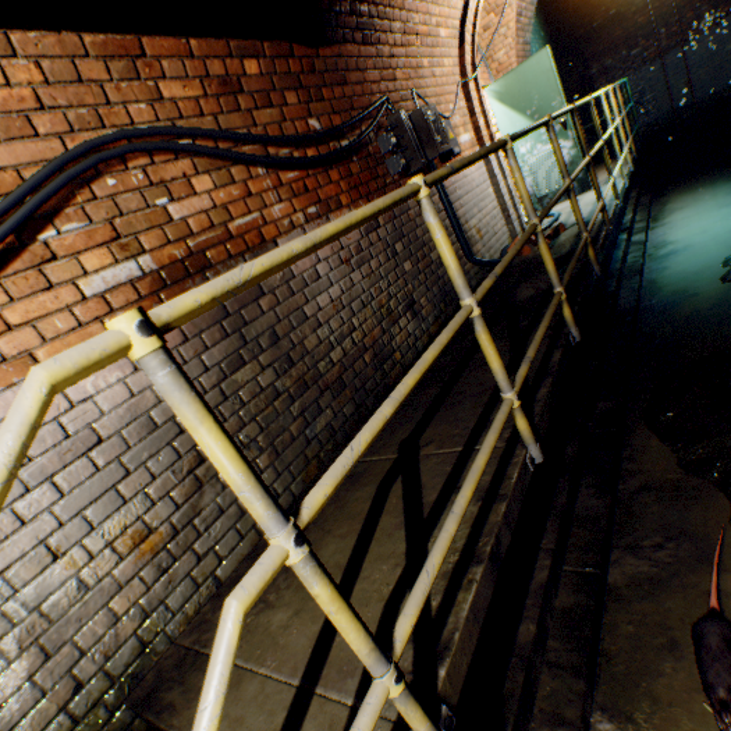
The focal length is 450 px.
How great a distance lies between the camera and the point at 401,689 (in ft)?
3.39

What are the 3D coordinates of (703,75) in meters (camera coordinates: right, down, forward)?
(8.20, -6.96, 10.80)

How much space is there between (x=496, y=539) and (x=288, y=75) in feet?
10.9

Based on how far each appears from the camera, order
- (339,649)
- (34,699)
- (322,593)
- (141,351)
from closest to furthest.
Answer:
(141,351), (322,593), (339,649), (34,699)

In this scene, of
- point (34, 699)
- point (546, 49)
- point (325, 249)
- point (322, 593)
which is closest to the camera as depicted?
point (322, 593)

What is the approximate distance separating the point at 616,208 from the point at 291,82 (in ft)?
13.9

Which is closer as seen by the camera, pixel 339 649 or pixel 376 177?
pixel 339 649

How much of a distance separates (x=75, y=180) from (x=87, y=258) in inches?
13.1

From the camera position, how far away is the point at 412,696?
1.06 meters

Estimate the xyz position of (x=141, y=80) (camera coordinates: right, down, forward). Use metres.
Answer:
(-1.12, -1.43, 2.40)

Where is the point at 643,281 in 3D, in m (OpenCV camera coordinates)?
(3.51, -1.04, 5.49)

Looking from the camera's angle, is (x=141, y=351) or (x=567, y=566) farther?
(x=567, y=566)

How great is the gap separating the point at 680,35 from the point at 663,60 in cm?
58

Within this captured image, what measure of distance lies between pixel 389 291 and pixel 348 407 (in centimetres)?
120

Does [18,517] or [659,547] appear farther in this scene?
[659,547]

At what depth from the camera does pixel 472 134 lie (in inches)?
238

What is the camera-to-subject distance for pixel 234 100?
2.88 meters

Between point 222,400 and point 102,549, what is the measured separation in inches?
34.8

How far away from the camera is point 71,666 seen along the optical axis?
1737mm

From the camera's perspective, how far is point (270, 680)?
1.54 m

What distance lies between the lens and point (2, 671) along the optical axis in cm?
159

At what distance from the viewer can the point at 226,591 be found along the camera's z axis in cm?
218

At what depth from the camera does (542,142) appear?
720 centimetres
